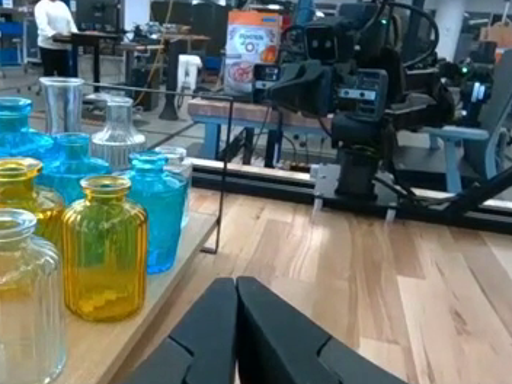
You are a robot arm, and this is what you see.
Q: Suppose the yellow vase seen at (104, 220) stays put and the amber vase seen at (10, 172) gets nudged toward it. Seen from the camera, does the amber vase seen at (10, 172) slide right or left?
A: right
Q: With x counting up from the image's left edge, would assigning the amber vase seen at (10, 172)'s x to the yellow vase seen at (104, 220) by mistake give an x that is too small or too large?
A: too small
